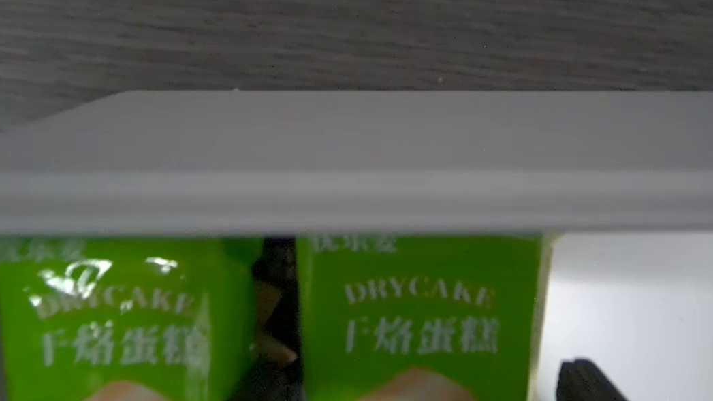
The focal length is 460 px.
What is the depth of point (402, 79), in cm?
10.2
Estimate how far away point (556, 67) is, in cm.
10.2
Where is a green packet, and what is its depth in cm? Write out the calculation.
Position in the image: (124, 317)
Endpoints: (8, 391), (230, 392)
Size in the image = sqrt((230 - 8)^2 + (392 - 391)^2) = 222 px
Real size ≈ 3.8 cm
Distance from the camera = focal length * real size / size in the image = 460 * 3.8 / 222 = 7.9 cm
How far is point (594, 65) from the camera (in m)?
0.102
